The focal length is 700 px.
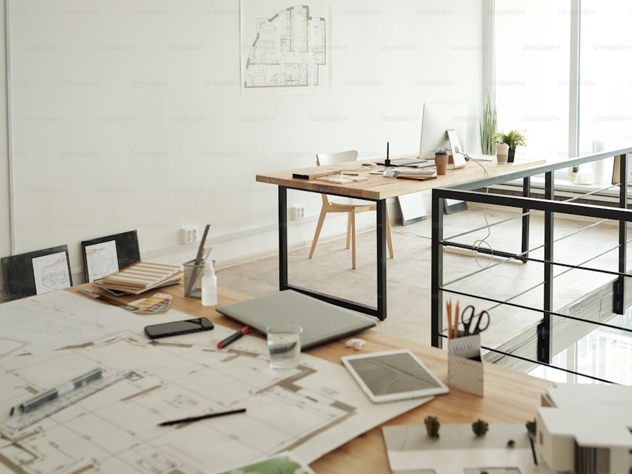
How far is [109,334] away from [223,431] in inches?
24.8

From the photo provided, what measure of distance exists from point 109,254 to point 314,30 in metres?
2.57

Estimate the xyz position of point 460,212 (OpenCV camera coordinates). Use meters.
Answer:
(1.54, -0.27, 7.47)

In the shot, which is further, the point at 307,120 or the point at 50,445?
the point at 307,120

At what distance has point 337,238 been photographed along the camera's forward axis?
6427 mm

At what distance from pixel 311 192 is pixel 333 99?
0.84 metres

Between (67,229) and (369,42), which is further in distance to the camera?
(369,42)

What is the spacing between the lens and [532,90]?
7464 mm

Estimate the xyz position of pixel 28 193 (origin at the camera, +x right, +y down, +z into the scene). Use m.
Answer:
(-1.74, -0.26, 4.27)

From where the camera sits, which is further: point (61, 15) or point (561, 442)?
point (61, 15)

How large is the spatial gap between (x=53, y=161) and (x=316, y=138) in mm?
2365

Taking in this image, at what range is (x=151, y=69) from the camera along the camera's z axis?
4810mm

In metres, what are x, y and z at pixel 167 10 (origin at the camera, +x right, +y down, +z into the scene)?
(-1.02, -1.56, 4.86)

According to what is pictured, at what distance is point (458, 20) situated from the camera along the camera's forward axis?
7.34 m

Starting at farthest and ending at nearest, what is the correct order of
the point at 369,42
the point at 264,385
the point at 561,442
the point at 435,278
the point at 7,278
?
the point at 369,42 > the point at 7,278 > the point at 435,278 > the point at 264,385 > the point at 561,442

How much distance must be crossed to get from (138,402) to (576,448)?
82 centimetres

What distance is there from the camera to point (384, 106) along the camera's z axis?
6.64m

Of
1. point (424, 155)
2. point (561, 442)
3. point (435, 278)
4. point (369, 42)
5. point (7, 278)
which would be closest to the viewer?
point (561, 442)

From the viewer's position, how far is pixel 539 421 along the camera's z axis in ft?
3.75

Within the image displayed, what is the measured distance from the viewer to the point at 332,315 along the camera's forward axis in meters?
1.81

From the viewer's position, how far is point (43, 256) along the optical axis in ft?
14.2

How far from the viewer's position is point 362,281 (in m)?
5.13

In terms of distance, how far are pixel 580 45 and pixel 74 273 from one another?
533cm
